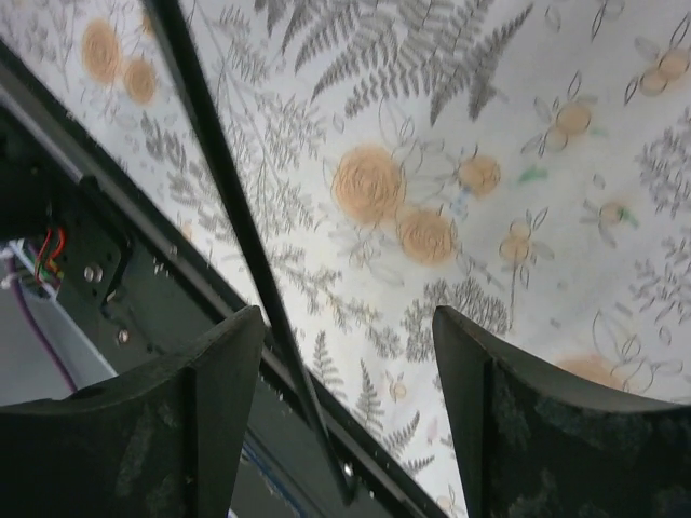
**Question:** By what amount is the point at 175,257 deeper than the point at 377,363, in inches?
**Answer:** 2.3 inches

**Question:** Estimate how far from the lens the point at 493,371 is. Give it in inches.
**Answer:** 3.5 inches

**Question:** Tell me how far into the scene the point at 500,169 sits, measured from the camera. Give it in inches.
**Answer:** 7.6 inches

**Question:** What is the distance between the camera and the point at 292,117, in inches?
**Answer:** 9.1 inches

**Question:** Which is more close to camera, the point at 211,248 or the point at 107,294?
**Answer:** the point at 211,248

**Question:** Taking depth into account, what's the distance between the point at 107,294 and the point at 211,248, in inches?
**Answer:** 4.6 inches

